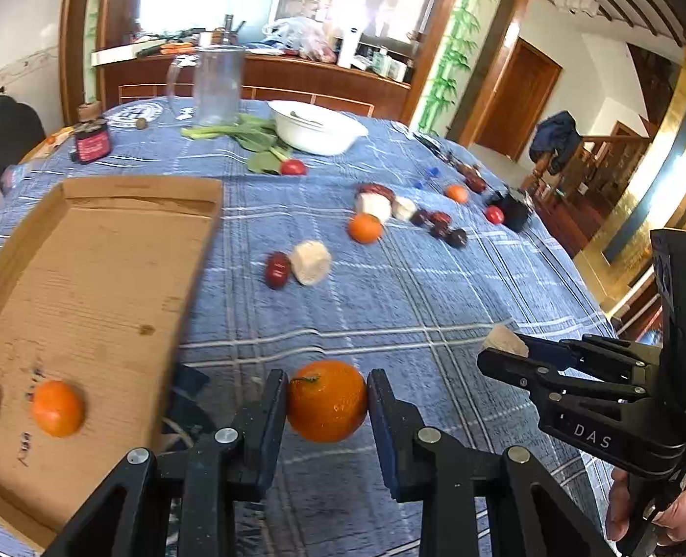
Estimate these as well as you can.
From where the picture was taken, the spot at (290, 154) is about 40.3 cm away.
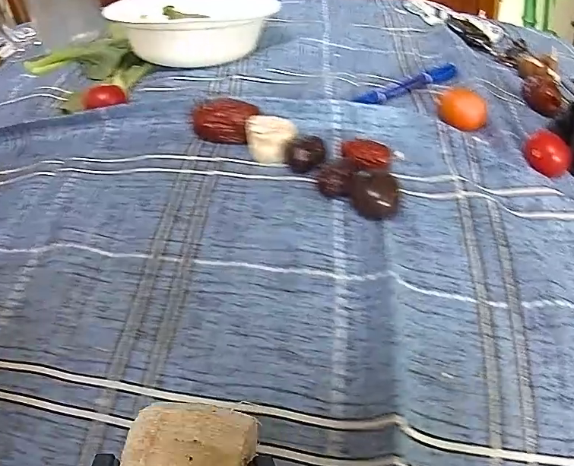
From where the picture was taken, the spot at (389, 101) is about 33.9 cm away.
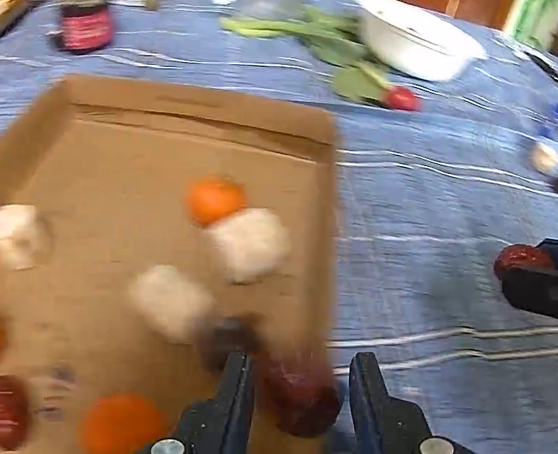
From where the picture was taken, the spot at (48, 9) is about 43.7 cm away.
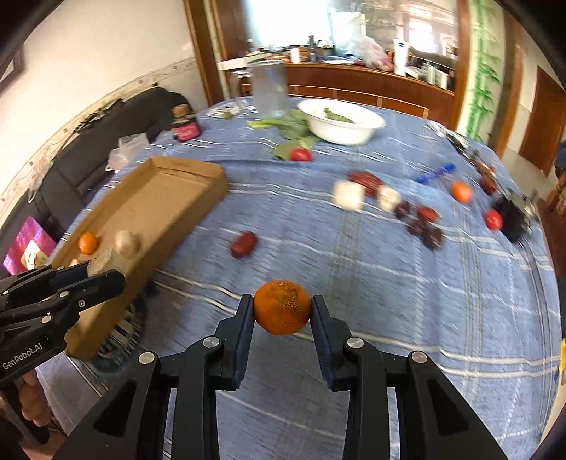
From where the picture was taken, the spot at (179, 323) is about 18.2 cm away.
